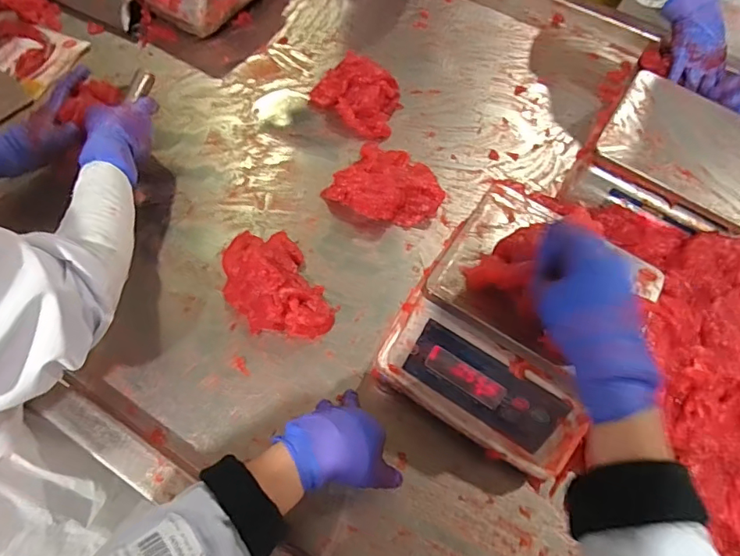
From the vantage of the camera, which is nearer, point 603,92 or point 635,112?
point 635,112

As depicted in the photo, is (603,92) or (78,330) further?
(603,92)

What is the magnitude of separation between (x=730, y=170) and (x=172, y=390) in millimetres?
754

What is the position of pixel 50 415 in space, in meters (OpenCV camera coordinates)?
(-0.332, 0.142, 0.508)

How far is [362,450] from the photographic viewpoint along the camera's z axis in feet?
1.39

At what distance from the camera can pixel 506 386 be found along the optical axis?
0.50 metres

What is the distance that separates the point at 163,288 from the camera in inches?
25.05

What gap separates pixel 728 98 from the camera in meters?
0.76

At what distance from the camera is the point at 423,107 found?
0.81 meters

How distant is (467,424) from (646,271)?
0.820 ft

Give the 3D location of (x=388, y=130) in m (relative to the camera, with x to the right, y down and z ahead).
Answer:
(0.029, -0.233, 0.771)

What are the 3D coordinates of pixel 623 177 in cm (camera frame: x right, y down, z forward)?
(33.8, -13.4, 65.4)

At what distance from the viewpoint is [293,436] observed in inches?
15.61

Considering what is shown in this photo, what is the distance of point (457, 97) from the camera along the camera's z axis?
2.718 ft

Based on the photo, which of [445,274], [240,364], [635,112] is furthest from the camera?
[635,112]

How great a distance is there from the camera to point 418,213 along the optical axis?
2.289ft

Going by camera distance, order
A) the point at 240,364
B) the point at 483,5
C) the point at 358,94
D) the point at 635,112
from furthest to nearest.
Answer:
the point at 483,5 > the point at 358,94 > the point at 635,112 > the point at 240,364

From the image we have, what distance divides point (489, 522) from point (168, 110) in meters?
0.73

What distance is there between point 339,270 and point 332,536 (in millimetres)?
318

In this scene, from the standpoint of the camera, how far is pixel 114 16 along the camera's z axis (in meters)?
0.83

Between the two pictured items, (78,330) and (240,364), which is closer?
(78,330)

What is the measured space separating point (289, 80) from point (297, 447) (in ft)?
2.12

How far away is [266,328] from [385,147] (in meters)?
0.35
